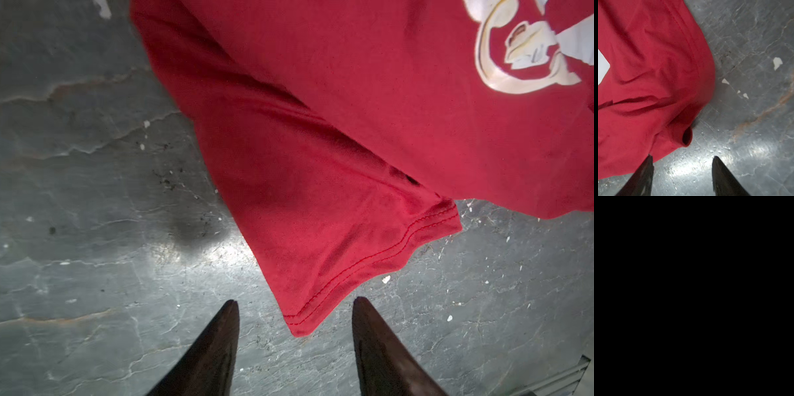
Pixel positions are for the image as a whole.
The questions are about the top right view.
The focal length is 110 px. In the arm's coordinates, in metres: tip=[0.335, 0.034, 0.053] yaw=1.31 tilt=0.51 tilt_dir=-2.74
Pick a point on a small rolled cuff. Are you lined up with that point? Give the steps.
Small rolled cuff: at (686, 137)
Going straight down, the gripper lands at: (691, 143)
Offset right in the picture ~ -0.007 m
Offset up in the picture ~ 0.004 m
Picture right, in the arm's axes = (cos(yaw), sin(yaw)) = (cos(1.31), sin(1.31)) = (0.258, 0.966)
Picture up, in the arm's axes = (-sin(yaw), cos(yaw)) = (-0.966, 0.258)
Move = offset right * picture right + offset up * picture up = -0.007 * (0.258, 0.966) + 0.004 * (-0.966, 0.258) = (-0.006, -0.006) m
Target = tip + move = (0.335, 0.034) + (-0.006, -0.006) = (0.329, 0.028) m
Length of the move = sqrt((-0.006)**2 + (-0.006)**2) = 0.008 m
Lined up (within 0.02 m)? 0.008 < 0.02, so yes
